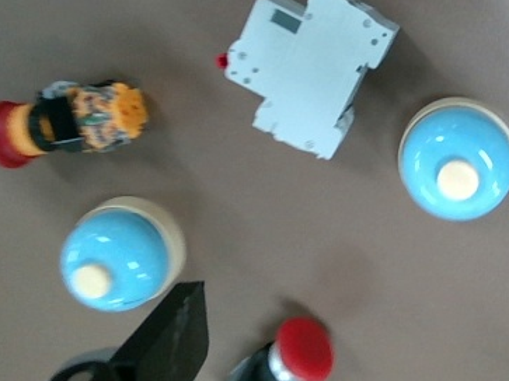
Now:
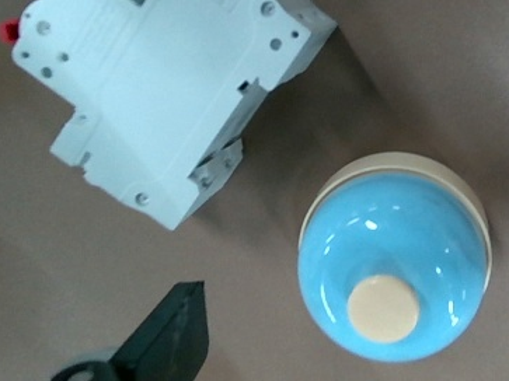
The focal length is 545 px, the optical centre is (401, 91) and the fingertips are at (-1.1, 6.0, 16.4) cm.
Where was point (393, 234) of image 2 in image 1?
[456, 141]
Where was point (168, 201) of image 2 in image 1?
[325, 142]
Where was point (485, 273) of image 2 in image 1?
out of view
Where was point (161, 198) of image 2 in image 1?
[321, 141]
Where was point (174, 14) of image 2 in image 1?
[315, 35]
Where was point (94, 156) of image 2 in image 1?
[279, 123]
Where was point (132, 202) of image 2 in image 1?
[303, 147]
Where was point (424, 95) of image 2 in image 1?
[459, 59]
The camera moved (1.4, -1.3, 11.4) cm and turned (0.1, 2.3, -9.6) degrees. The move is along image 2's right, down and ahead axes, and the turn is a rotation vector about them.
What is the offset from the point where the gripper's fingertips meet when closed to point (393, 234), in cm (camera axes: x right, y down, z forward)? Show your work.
Match in image 1: (456, 141)
Lens distortion: small
Without the rotation = (456, 141) rotated by (-0.1, -2.3, 9.6) degrees = (425, 148)
Parallax in y = 148 − 234 = -86 px
Pixels from centre = 148 − 91 = 57 px
Depth = (focal length × move down − pixels from centre × move ahead) / parallax = (545 × (-1.3) − 57 × 11.4) / (-86) = (-708.5 − 649.8) / (-86) = -1358.3 / (-86) = 15.8 cm
Right of the camera = (x − centre x) × depth / focal length = (393 − 401) × 15.8 / 545 = -0.2 cm
Down from the camera = (y − centre y) × depth / focal length = (234 − 91) × 15.8 / 545 = 4.1 cm
From the fingertips = (right, down, depth) − fingertips = (-0.2, 4.1, 15.8) − (-1.1, 6.0, 16.4) = (0.9, -1.9, -0.6) cm
Between the fingers? no
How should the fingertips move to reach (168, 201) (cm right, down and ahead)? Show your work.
Match in image 1: (325, 142)
Lens distortion: small
Without the rotation = (325, 142) rotated by (-0.1, -2.3, 9.6) degrees = (295, 128)
Parallax in x = 295 − 168 = 127 px
Pixels from centre = 295 − 401 = -106 px
Depth = (focal length × move right − pixels from centre × move ahead) / parallax = (545 × 1.4 − (-106) × 11.4) / 127 = (763 − (-1208.4)) / 127 = 1971.4 / 127 = 15.5 cm
Right of the camera = (x − centre x) × depth / focal length = (168 − 401) × 15.5 / 545 = -6.6 cm
Down from the camera = (y − centre y) × depth / focal length = (201 − 91) × 15.5 / 545 = 3.1 cm
From the fingertips = (right, down, depth) − fingertips = (-6.6, 3.1, 15.5) − (-1.1, 6.0, 16.4) = (-5.5, -2.9, -0.9) cm
Between the fingers? no
